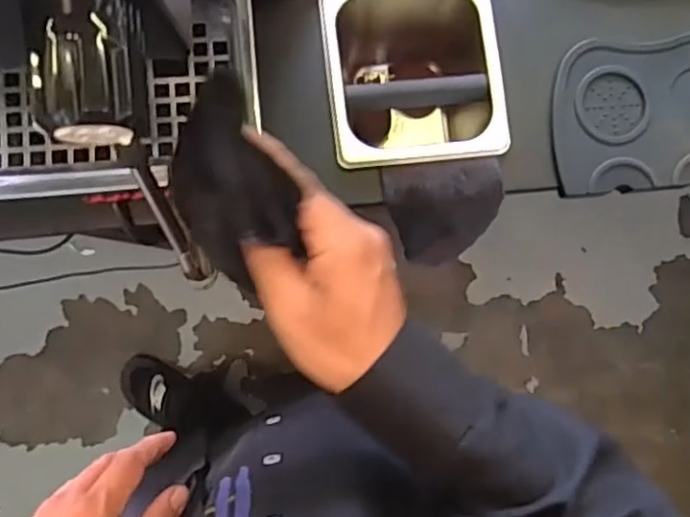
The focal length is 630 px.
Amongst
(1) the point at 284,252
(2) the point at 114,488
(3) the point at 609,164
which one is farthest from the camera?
(3) the point at 609,164

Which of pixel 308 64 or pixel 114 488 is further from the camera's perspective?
pixel 308 64

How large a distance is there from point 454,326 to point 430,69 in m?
0.84

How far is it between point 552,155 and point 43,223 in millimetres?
457

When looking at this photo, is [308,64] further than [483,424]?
Yes

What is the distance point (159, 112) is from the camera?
1.315ft

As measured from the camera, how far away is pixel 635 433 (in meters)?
1.48

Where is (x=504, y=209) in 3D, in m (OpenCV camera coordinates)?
(0.376, -0.114, 1.431)

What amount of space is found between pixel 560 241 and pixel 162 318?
93.9 centimetres

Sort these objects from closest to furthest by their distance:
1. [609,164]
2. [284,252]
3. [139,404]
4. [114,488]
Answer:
1. [284,252]
2. [114,488]
3. [609,164]
4. [139,404]

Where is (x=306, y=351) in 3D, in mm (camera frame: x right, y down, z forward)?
(-18, 49, 339)

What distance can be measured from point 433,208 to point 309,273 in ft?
0.92

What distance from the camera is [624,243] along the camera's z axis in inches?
56.85

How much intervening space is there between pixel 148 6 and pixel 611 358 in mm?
1453

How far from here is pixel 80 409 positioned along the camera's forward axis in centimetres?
150.6

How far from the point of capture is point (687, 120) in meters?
0.57

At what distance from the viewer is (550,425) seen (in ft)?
1.25

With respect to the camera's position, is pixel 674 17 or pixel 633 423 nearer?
pixel 674 17

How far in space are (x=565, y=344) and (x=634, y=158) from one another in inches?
39.04

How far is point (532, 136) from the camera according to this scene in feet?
1.89

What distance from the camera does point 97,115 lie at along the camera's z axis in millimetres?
255

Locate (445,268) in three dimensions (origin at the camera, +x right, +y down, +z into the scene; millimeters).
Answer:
(237, 21, 1427)

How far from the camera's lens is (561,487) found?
0.35 meters
